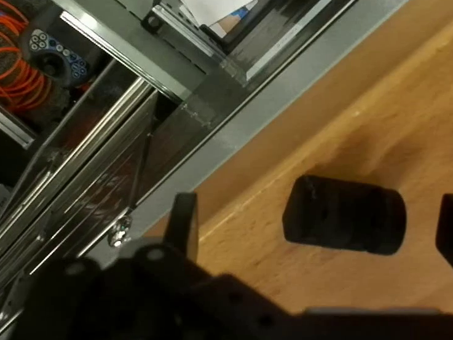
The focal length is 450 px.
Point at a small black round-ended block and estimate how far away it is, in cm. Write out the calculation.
Location: (343, 215)
Edges: (286, 206), (406, 224)
Size in the image = sqrt((406 - 286)^2 + (224 - 206)^2) = 121 px
Physical size ≈ 4.6 cm
Distance = focal length * physical size / size in the image = 450 * 4.6 / 121 = 17.1 cm
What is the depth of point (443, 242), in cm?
15.7
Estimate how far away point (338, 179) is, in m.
0.183
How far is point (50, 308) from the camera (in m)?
0.094
